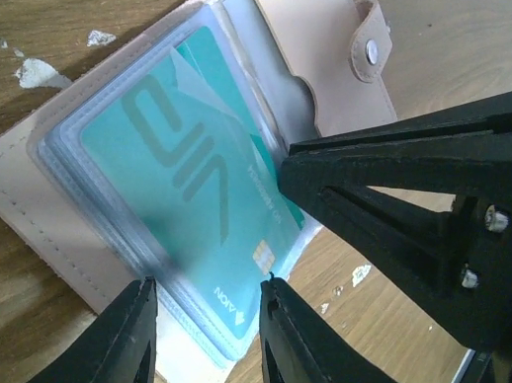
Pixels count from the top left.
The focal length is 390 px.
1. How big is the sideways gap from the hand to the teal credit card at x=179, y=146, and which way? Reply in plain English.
Measured sideways from the fingers, the position of the teal credit card is 0.8 centimeters left.
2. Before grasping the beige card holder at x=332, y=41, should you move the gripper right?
Yes
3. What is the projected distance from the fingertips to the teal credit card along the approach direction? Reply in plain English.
The fingertips would draw even with the teal credit card after a forward move of 2.8 centimeters.
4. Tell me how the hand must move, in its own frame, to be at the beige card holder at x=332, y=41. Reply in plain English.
In the end effector's own frame, reaching the beige card holder at x=332, y=41 takes a move of 5.0 centimeters right, 5.0 centimeters up and 8.9 centimeters forward.
